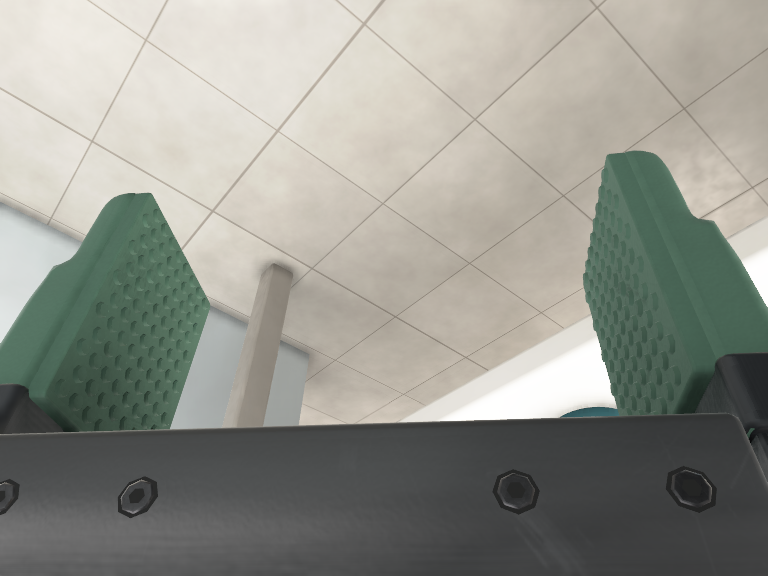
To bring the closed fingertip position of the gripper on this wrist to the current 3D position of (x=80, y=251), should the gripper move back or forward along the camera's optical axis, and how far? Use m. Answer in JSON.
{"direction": "back", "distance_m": 0.020}

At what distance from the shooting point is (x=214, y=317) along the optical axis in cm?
165.1

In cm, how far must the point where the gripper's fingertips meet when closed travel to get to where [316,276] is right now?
143.9

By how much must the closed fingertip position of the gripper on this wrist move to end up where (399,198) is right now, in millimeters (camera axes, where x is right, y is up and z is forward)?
(38, 203, 1219)

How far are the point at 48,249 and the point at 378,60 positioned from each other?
957mm

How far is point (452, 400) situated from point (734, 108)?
94.1 cm

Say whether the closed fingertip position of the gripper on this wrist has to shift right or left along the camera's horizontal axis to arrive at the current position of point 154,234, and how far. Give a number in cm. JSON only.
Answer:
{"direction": "left", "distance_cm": 4.9}

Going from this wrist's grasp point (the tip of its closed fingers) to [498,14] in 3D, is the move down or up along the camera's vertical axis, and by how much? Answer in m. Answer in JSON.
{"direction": "up", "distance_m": 0.489}

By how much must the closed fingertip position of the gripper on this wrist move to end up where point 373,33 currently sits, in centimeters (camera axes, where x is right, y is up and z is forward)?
(-1.9, 46.9, 93.5)

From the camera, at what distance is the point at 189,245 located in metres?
1.489

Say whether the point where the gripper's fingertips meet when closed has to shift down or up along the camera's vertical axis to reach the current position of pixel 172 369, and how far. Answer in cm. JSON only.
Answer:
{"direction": "down", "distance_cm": 3.0}

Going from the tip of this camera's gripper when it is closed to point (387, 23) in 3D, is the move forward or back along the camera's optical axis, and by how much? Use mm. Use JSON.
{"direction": "forward", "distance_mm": 920}

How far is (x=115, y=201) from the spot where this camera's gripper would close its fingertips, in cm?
5.8

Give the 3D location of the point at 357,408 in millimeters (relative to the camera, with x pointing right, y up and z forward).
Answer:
(-97, -440, 2061)

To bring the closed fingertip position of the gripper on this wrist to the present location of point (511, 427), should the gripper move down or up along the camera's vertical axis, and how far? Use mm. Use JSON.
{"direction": "down", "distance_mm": 27}

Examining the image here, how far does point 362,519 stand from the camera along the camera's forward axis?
0.199ft

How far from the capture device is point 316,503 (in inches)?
2.46

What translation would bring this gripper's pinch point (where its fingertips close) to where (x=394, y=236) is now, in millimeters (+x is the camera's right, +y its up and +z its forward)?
(28, 120, 1308)

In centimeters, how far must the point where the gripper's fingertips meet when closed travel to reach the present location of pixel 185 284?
4.8

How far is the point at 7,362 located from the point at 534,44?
1141 mm
